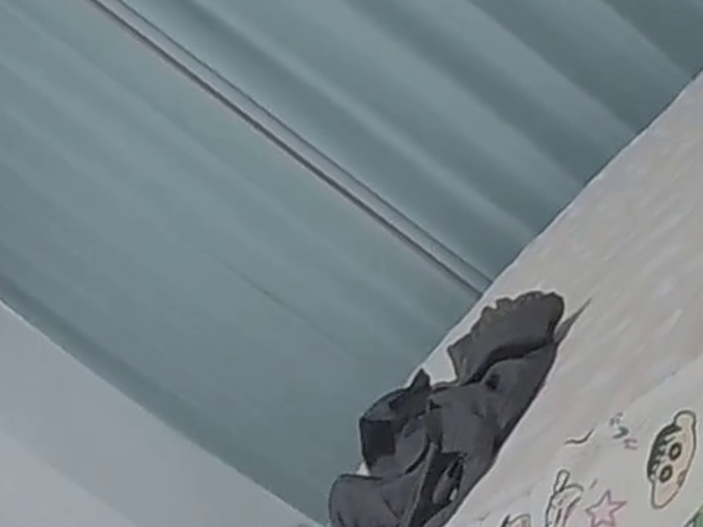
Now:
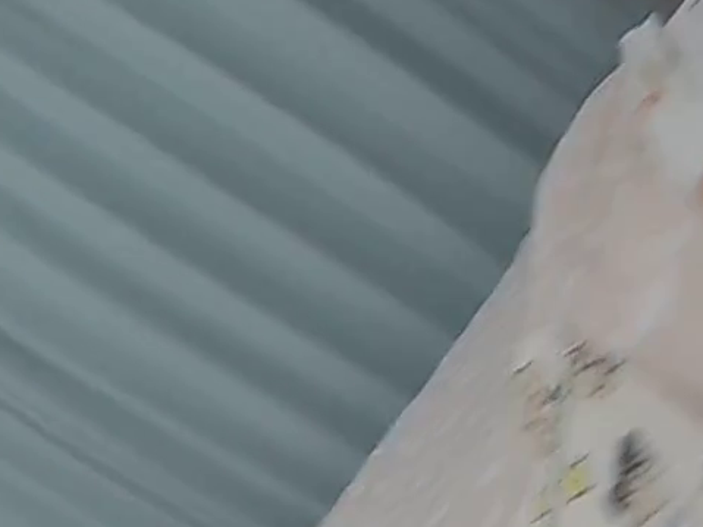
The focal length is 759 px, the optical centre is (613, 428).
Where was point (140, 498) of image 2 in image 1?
[356, 202]
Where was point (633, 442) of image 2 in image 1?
out of view
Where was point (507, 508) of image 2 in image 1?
out of view
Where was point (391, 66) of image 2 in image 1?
out of view
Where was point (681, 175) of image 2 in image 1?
out of view
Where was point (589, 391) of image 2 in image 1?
out of view
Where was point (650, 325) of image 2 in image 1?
out of view
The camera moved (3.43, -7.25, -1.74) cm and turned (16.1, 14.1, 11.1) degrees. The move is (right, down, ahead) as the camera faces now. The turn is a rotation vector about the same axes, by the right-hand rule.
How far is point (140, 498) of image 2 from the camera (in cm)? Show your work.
Same point in image 1: (356, 202)
Lens distortion: too large to triangulate
Depth by eye ≈ 175.9 cm
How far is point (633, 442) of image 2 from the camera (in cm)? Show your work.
Same point in image 1: out of view, so can't triangulate
Depth by eye ≈ 35.3 cm
